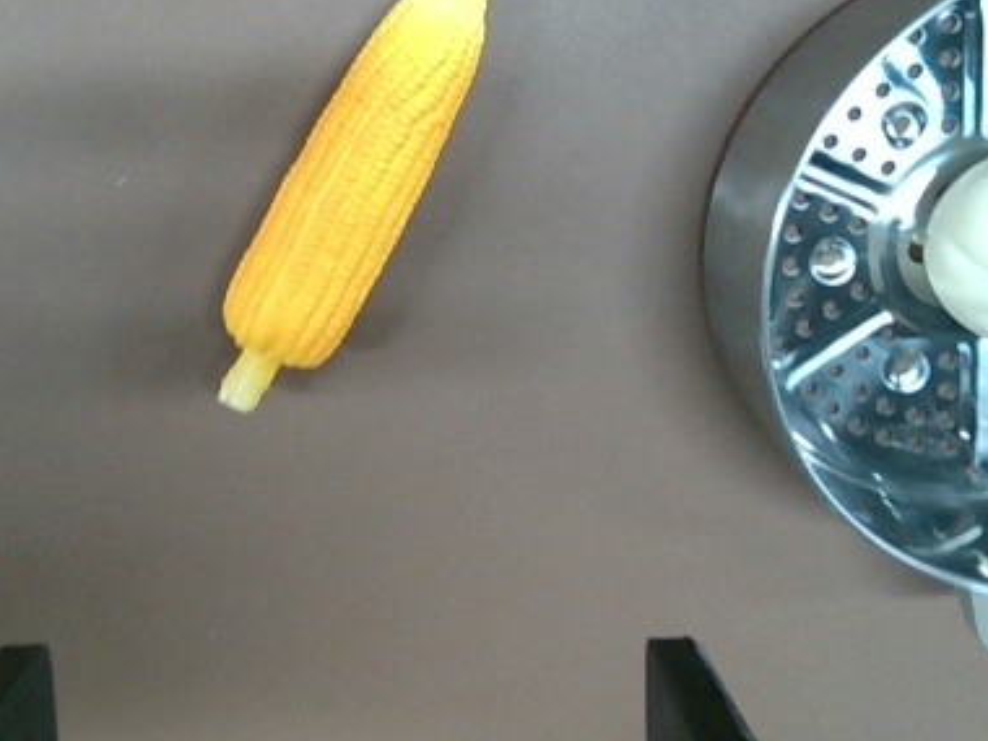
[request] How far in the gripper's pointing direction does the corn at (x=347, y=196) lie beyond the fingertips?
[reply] ~22.3 centimeters
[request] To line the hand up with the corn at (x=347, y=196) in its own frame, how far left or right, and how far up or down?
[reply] 1.4 centimeters to the left, then 7.0 centimeters up
